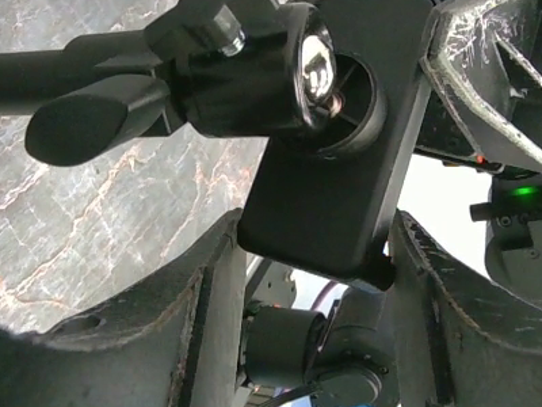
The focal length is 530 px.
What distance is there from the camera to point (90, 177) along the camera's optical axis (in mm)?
296

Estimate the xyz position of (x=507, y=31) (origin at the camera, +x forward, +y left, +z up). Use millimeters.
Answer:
(147, -70, 50)

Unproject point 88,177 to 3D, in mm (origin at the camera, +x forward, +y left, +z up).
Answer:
(296, 97, 15)

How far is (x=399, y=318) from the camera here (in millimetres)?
129

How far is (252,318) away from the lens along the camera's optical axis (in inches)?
17.42

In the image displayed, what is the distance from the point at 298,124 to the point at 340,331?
0.300 meters

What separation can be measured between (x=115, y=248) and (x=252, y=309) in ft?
0.529

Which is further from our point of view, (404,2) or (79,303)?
(79,303)

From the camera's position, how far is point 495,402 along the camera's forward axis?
2.29 inches

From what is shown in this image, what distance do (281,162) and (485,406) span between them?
7.7 cm

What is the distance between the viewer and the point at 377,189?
4.64 inches

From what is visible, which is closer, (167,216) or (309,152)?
(309,152)

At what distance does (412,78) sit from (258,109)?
39 mm

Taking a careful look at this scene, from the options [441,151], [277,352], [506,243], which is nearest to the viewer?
[441,151]

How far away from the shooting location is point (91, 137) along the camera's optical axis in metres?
0.101

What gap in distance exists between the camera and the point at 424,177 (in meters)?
0.661

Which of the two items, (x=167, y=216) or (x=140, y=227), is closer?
(x=140, y=227)

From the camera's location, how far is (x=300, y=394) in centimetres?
39.9

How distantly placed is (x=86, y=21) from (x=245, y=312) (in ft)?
0.842

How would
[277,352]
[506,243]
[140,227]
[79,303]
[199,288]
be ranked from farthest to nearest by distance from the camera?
1. [277,352]
2. [140,227]
3. [79,303]
4. [506,243]
5. [199,288]

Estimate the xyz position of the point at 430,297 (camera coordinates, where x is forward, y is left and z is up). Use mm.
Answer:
(93, -28, -17)

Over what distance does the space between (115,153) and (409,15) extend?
227 millimetres

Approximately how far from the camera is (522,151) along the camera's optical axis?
0.155 meters
